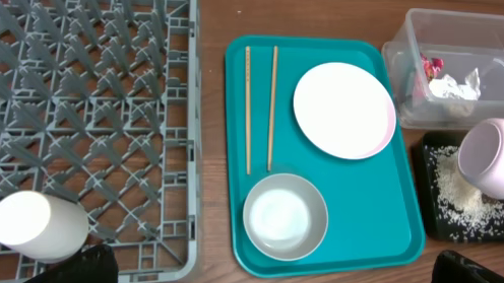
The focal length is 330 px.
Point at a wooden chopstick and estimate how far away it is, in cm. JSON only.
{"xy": [273, 74], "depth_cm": 58.9}
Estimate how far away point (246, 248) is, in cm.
47.5
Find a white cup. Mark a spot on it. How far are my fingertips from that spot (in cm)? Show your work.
Where the fingertips would meet: at (272, 263), depth ≈ 9.5 cm
White cup: at (500, 162), depth ≈ 42.6 cm
Ahead = object depth - fingertip depth = 42.6 - 9.5 = 33.1 cm
Right of the fingertips ≈ 29.3 cm
Down from the fingertips ≈ -1.3 cm
Distance = sqrt(ahead^2 + right^2 + down^2) = sqrt(33.1^2 + 29.3^2 + (-1.3)^2) = 44.2 cm
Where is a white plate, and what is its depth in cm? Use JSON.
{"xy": [343, 110], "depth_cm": 58.7}
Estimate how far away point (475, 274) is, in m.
0.08
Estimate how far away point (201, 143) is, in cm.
51.0
